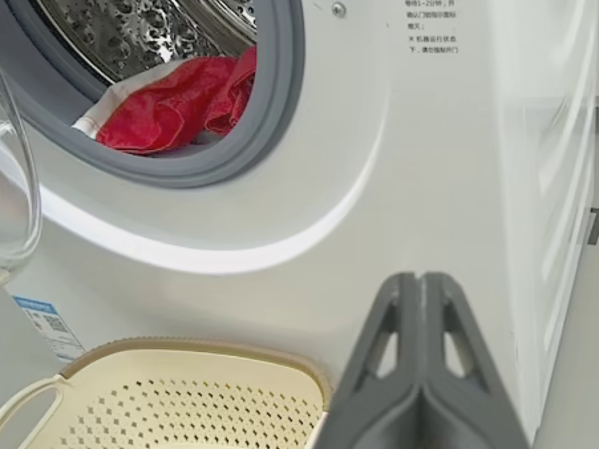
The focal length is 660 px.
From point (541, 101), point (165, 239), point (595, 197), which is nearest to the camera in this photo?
point (541, 101)

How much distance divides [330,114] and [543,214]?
0.183 meters

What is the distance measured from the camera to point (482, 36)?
1.160ft

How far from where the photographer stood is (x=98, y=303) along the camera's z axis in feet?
2.256

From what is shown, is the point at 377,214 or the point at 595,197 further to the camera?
the point at 595,197

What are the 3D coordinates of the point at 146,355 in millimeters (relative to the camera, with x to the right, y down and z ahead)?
(-143, 123, 636)

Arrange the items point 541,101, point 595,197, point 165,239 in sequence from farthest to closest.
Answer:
point 595,197 > point 165,239 > point 541,101

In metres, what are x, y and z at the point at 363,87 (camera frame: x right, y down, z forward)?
(0.040, -0.086, 0.420)

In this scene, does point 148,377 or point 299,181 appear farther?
point 148,377

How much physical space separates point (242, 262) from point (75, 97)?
0.669ft

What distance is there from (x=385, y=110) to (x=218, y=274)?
22.9 centimetres

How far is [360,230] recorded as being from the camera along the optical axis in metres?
0.472

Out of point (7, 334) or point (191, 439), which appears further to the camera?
point (7, 334)

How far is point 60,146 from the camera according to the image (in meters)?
0.593

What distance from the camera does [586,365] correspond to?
2.198 ft

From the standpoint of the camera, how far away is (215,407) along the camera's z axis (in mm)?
649

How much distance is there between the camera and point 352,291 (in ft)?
1.681

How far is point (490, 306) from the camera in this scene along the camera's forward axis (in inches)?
18.05

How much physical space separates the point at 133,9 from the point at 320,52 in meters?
0.324

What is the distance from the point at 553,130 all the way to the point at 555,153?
0.079 feet

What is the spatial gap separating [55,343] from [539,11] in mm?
632

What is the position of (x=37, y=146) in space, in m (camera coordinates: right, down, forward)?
(-0.222, -0.066, 0.608)

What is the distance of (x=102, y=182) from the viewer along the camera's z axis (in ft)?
1.959
